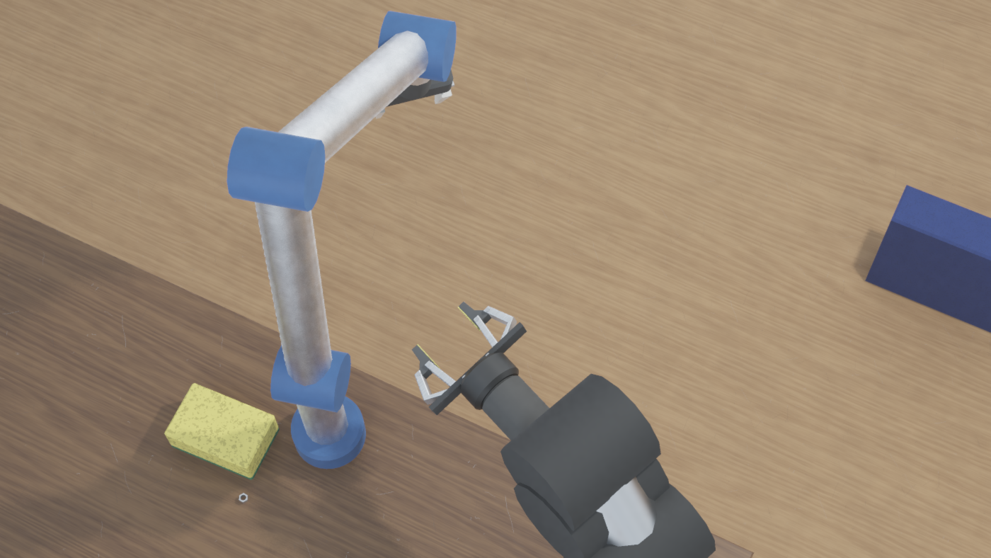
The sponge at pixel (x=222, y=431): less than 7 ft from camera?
yes
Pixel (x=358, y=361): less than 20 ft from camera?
yes
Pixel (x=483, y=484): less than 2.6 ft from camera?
no
